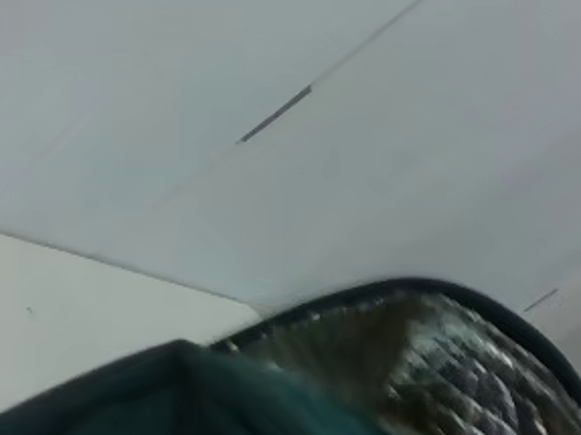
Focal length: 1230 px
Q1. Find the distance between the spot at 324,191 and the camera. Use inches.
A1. It's roughly 29.6 inches from the lens.

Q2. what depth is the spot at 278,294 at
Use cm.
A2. I'd estimate 87.2 centimeters.

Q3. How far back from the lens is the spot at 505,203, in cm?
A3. Depth: 97.7 centimeters.

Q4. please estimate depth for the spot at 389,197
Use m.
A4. Around 0.823 meters.

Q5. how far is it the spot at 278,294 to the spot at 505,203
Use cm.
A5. Roughly 21.5 centimeters in a straight line.

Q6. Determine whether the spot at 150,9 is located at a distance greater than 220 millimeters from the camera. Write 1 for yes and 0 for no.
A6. 1

